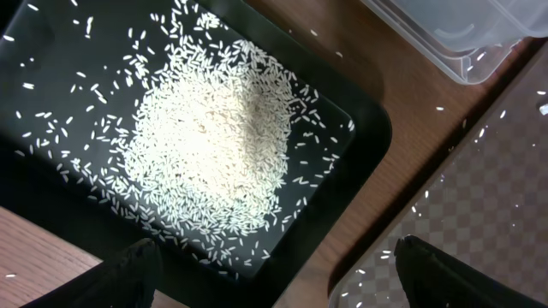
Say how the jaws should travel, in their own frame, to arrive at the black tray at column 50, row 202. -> Left by 15.9 cm, down by 4.3 cm, forward by 8.7 cm
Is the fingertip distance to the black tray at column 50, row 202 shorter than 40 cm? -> Yes
